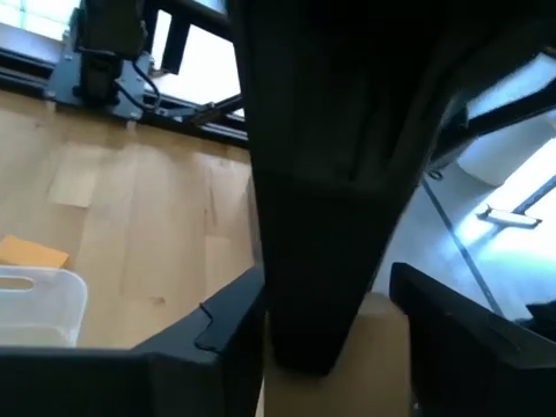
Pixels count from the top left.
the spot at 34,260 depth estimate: 39 centimeters
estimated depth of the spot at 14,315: 35 centimeters
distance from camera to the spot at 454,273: 207 centimeters
